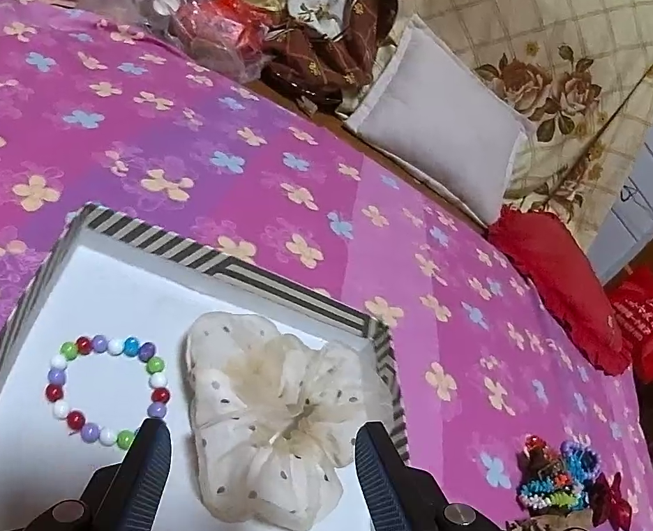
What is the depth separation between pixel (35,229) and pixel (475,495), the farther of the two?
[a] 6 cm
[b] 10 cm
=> [a] 6 cm
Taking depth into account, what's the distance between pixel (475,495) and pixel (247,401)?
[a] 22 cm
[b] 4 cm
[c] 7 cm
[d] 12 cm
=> [a] 22 cm
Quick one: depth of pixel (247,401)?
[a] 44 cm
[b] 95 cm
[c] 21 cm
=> [c] 21 cm
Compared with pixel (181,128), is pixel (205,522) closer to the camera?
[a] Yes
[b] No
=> [a] Yes
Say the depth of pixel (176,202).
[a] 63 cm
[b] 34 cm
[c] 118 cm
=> [b] 34 cm
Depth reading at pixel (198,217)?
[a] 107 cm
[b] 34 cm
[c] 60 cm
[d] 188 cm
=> [b] 34 cm
